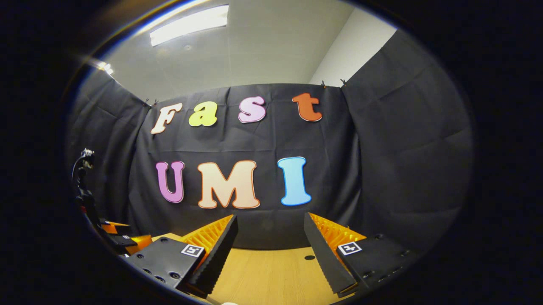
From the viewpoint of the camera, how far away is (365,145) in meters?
0.75

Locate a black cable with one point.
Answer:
(80, 178)

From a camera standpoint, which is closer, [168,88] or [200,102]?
[200,102]

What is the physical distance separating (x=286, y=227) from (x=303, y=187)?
0.924ft

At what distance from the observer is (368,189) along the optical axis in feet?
2.24

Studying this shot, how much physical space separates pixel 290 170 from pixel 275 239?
484 millimetres

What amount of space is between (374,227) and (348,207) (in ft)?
0.85

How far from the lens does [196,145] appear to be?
30.94 inches

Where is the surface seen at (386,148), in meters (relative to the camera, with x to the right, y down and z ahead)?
(0.665, -0.047, 0.577)

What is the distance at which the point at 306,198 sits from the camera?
72.0cm

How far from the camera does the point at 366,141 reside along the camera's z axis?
2.433 feet

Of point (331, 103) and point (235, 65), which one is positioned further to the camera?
point (235, 65)

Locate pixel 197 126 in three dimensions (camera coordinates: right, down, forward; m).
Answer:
(-0.518, -0.236, 0.833)

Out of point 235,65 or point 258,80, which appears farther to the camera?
point 258,80

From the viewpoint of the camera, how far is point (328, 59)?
129.3 cm

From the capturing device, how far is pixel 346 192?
740 millimetres

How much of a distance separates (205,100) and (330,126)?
97.3cm

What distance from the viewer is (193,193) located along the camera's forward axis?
0.69 metres
